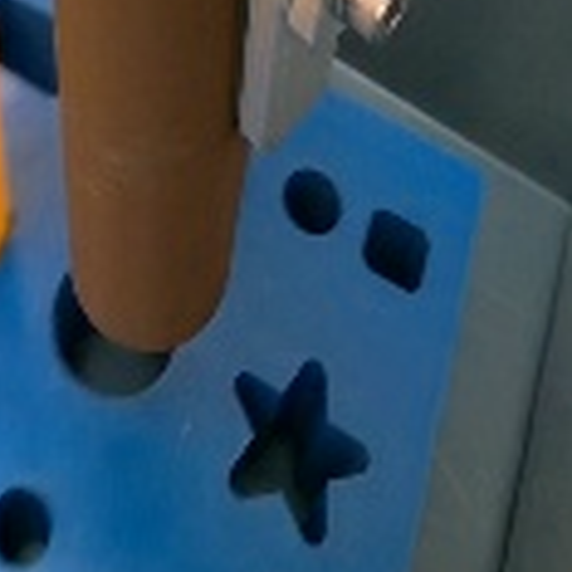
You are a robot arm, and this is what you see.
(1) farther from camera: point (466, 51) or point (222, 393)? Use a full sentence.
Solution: Of point (466, 51) and point (222, 393), the one sitting further away is point (466, 51).
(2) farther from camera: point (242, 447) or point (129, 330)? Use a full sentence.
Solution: Of point (242, 447) and point (129, 330), the one sitting further away is point (242, 447).
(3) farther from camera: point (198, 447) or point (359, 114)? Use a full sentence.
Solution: Of point (198, 447) and point (359, 114), the one sitting further away is point (359, 114).
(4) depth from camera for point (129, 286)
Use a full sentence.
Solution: Point (129, 286) lies at roughly 0.169 meters from the camera.
